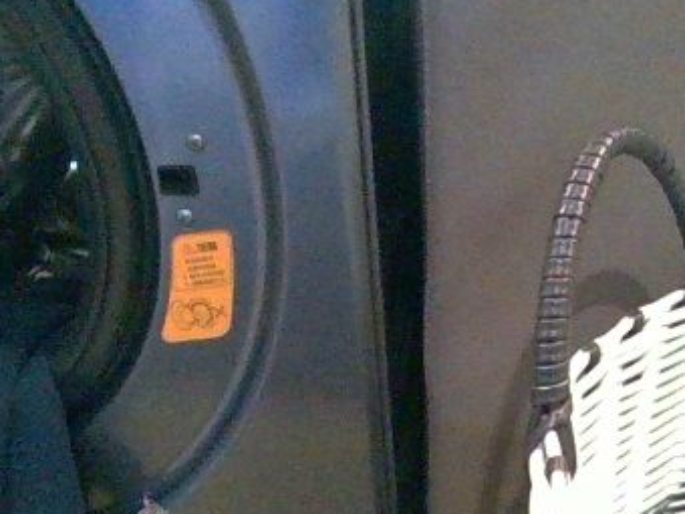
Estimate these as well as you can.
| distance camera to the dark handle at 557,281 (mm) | 267 |
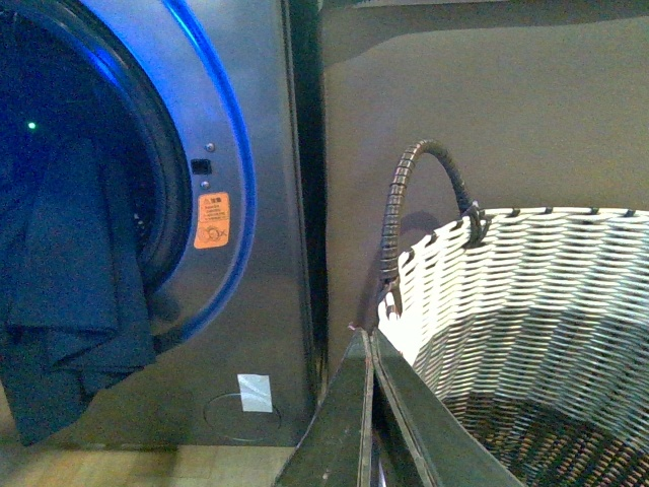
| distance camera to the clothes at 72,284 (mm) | 433 |
